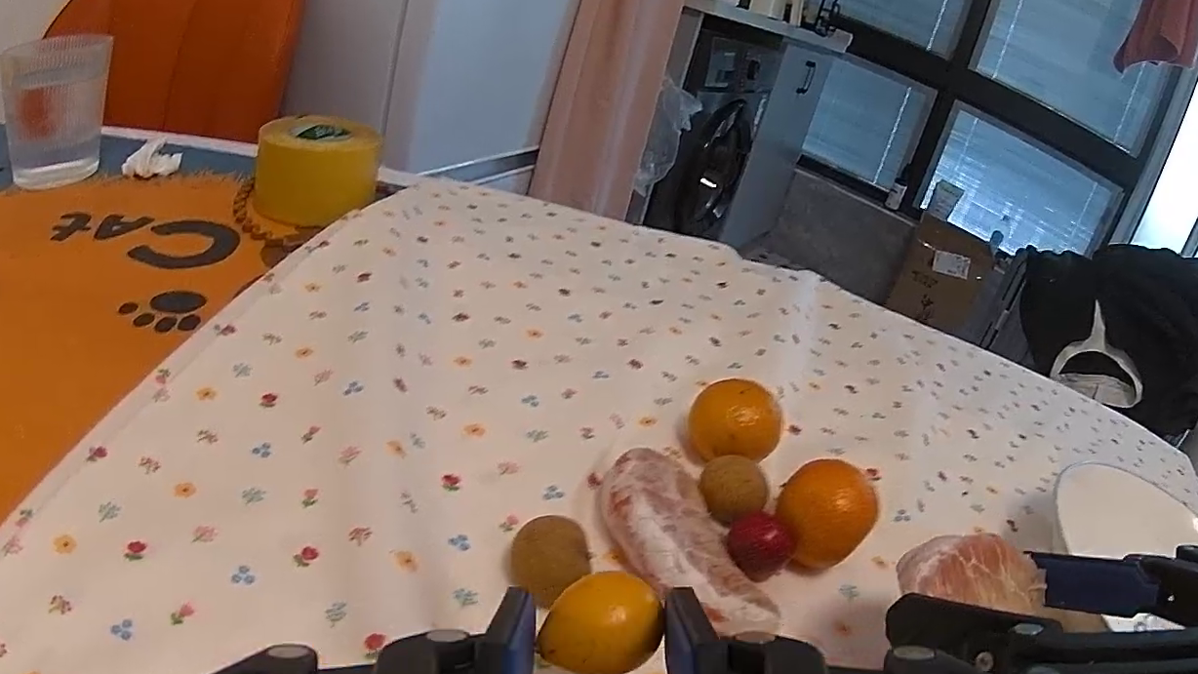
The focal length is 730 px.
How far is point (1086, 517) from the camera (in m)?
0.31
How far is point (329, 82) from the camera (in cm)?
86.1
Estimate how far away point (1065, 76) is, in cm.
204.7
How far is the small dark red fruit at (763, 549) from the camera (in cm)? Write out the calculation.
Actual span ≈ 2.3 cm
Endpoints: (735, 520), (781, 567)
Span in pixels = √((781 - 735)² + (567 - 520)²) = 66 px
Distance = focal length · actual span / span in pixels = 730 · 2.3 / 66 = 25.4 cm
